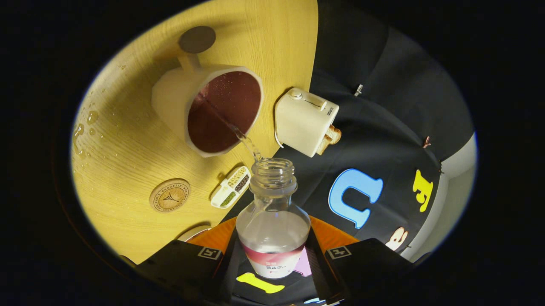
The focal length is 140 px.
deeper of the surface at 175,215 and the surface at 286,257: The surface at 175,215.
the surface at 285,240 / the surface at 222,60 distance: 9.1 inches.
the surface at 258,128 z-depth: 14.6 inches.
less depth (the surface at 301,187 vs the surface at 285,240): The surface at 285,240.
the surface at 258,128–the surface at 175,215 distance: 13.3 inches.
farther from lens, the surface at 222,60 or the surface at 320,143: The surface at 320,143.
